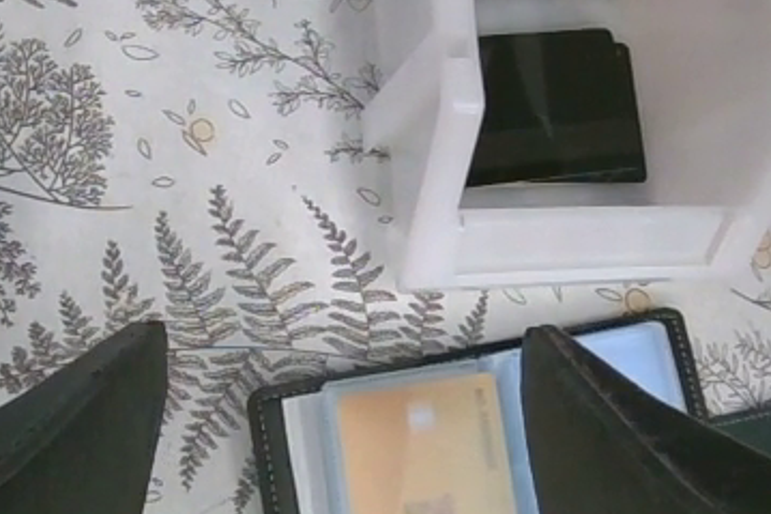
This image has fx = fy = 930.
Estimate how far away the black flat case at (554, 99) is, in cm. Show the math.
Physical size: about 5.5 cm
Opposite edges: (553, 32), (557, 182)
Size in the image = sqrt((557 - 553)^2 + (182 - 32)^2) = 150 px
Depth = focal length * physical size / size in the image = 930 * 5.5 / 150 = 34.1 cm
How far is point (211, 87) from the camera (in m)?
0.300
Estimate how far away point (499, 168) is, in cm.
31.6
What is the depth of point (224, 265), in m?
0.289
